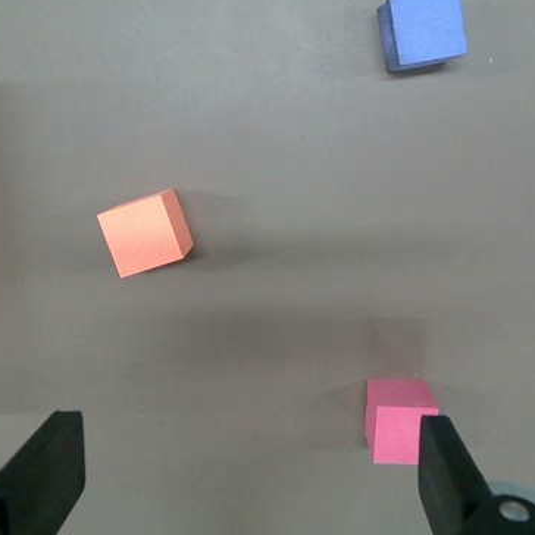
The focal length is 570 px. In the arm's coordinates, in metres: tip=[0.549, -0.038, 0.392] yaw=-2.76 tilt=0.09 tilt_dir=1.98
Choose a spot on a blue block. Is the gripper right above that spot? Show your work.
Blue block: pixel (421, 21)
Where the gripper would land: (278, 202)
Error right in the picture ~ 0.125 m
Error up in the picture ~ 0.161 m
Picture right, in the arm's axes = (cos(yaw), sin(yaw)) = (cos(-2.76), sin(-2.76)) = (-0.928, -0.372)
Picture up, in the arm's axes = (-sin(yaw), cos(yaw)) = (0.372, -0.928)
Move = error right * picture right + error up * picture up = 0.125 * (-0.928, -0.372) + 0.161 * (0.372, -0.928) = (-0.056, -0.196) m
Target = tip + move = (0.549, -0.038) + (-0.056, -0.196) = (0.493, -0.234) m
Length of the move = sqrt((-0.056)**2 + (-0.196)**2) = 0.204 m
Lined up (within 0.02 m)? 0.204 >= 0.02, so no
